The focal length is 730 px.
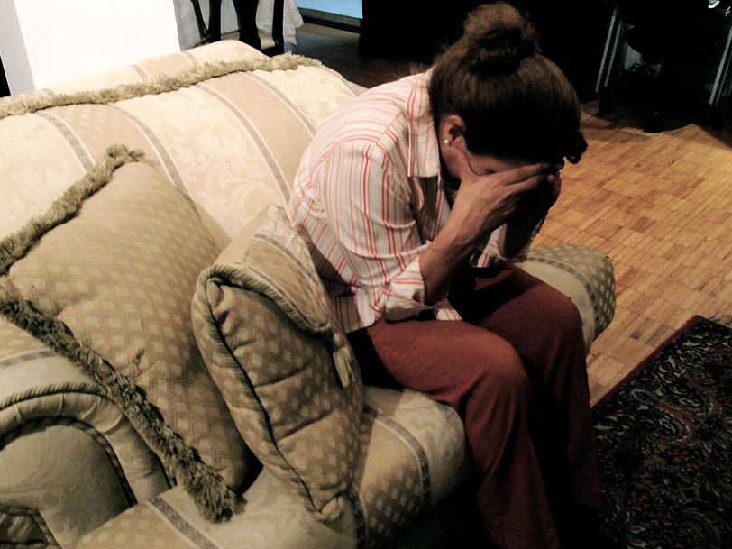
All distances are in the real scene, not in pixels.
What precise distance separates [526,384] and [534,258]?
0.50 meters

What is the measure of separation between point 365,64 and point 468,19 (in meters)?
3.24

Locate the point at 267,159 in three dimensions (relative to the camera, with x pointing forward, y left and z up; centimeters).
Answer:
(137, 18, 22)

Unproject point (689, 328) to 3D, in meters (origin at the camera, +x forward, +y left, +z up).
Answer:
(2.03, -0.91, -0.15)

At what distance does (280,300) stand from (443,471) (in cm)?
40

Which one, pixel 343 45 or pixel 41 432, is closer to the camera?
pixel 41 432

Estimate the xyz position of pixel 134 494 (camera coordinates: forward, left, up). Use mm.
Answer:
(999, 314, -299)

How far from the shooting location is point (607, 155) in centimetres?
324

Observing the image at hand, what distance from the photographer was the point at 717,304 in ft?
7.11

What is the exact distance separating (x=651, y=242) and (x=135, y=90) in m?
1.84

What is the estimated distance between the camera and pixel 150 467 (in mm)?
985

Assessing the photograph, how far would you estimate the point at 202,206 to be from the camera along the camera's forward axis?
4.22 feet

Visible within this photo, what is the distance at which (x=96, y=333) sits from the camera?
2.96 ft

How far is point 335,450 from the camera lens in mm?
993

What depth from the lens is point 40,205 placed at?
1147mm

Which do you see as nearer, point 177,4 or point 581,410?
point 581,410

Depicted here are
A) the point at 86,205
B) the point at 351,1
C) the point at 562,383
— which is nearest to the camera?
the point at 86,205

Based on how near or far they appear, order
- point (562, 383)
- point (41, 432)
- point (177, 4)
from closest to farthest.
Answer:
point (41, 432)
point (562, 383)
point (177, 4)

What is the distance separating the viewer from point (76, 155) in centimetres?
121

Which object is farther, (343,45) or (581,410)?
(343,45)

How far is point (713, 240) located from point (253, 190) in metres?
1.87

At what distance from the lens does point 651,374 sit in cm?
185

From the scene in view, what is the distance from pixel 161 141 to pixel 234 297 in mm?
510
